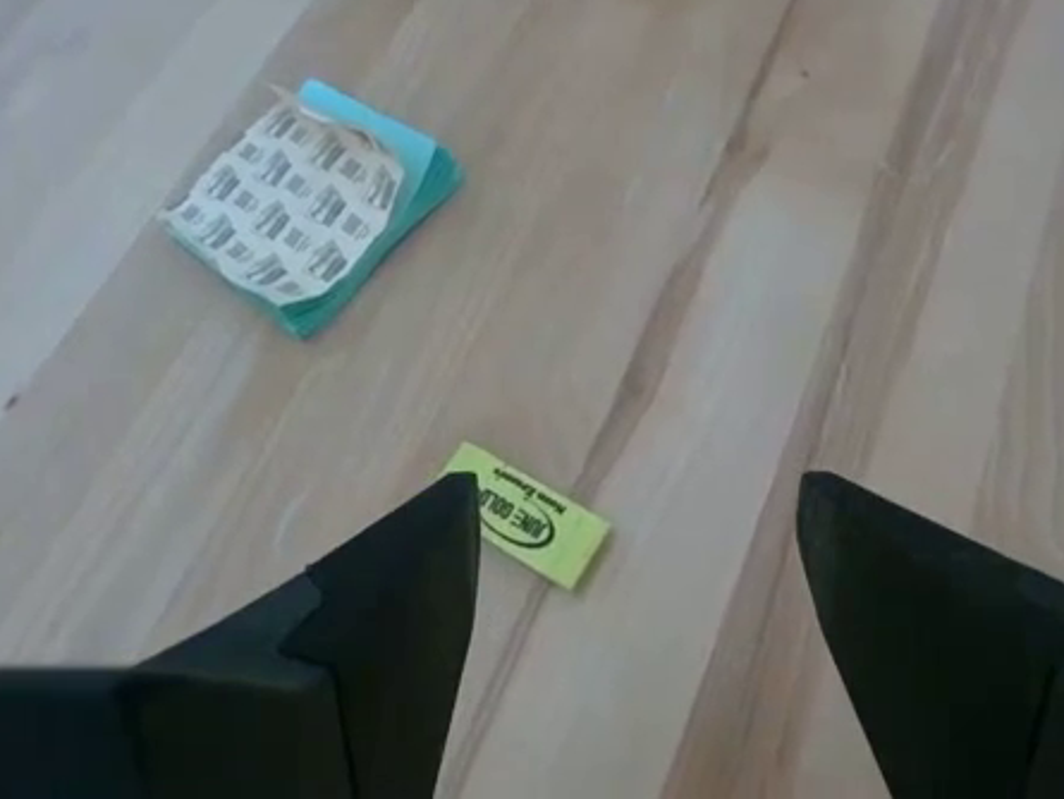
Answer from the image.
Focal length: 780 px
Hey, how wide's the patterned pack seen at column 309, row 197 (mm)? That'd be about 75 mm.
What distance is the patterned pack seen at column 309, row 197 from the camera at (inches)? 10.0 in.
